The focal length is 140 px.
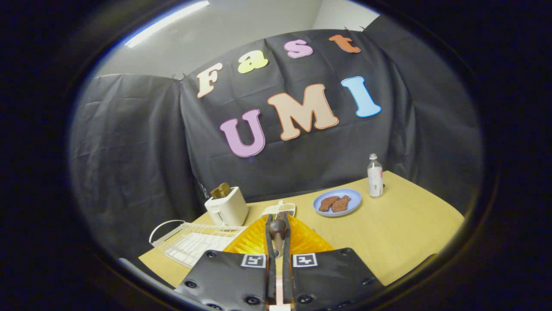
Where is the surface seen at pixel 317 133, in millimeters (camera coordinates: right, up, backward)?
(224, 188, -797)

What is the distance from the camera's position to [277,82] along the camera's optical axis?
0.799m

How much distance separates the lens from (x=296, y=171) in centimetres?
87.2

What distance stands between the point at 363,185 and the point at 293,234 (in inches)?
25.81

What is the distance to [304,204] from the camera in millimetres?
634

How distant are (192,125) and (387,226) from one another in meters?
1.373

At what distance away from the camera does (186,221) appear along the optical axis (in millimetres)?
794

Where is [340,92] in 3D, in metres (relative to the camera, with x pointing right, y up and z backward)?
(0.370, 0.479, -0.711)

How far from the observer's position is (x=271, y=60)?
0.775 metres

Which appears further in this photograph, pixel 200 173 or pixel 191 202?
pixel 200 173

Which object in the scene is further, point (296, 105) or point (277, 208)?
point (296, 105)

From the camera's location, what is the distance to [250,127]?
89.8 centimetres

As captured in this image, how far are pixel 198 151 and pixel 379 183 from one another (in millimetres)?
1181

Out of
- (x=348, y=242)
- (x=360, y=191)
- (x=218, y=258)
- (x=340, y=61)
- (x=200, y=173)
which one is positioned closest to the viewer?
(x=218, y=258)

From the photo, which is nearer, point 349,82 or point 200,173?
point 349,82

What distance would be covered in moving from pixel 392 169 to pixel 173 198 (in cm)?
145.6

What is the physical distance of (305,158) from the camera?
842 mm

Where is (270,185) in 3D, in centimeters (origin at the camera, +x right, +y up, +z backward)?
(-6.0, -19.0, -93.1)

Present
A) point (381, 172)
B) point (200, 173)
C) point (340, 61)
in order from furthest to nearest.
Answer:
point (200, 173)
point (340, 61)
point (381, 172)

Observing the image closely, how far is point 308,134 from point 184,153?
954mm

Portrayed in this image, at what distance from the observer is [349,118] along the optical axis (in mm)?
724

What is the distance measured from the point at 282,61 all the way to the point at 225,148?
83.6 centimetres

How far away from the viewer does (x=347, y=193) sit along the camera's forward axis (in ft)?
1.837
